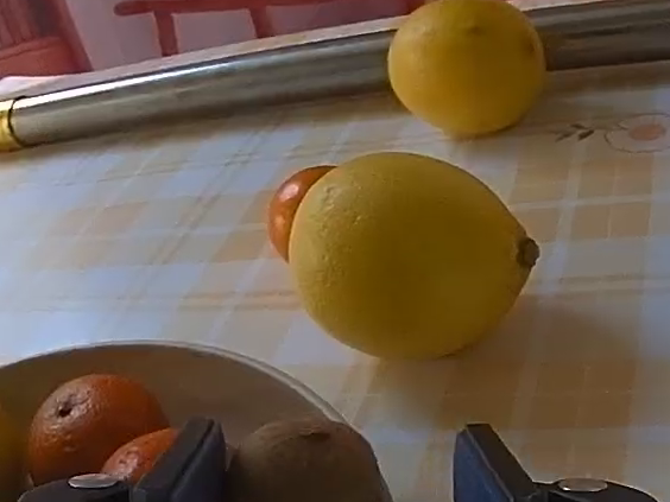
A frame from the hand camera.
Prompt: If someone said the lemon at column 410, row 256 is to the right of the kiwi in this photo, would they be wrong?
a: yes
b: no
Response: b

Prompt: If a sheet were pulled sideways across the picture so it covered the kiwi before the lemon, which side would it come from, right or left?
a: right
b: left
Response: b

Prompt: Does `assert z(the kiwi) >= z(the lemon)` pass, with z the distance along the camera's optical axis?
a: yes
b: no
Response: b

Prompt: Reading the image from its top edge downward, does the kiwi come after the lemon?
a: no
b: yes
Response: b

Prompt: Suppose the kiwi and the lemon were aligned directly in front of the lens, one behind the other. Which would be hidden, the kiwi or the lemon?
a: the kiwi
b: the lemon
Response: b

